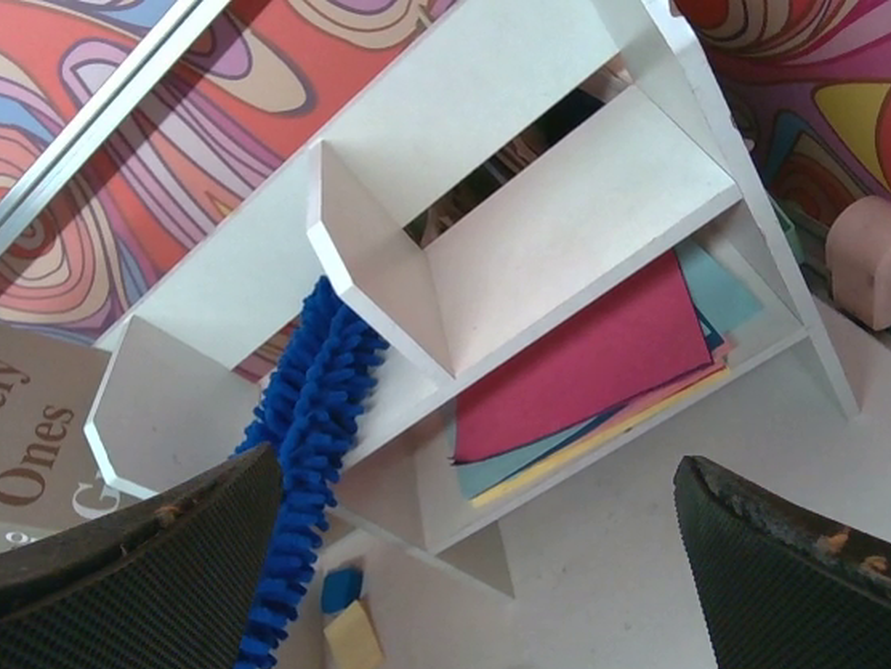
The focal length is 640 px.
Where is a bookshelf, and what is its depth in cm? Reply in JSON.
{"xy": [654, 172], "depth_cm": 35.8}
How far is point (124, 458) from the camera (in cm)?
38.4
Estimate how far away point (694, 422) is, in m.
0.550
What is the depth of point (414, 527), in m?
0.496
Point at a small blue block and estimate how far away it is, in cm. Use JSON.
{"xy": [342, 589], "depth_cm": 69.0}
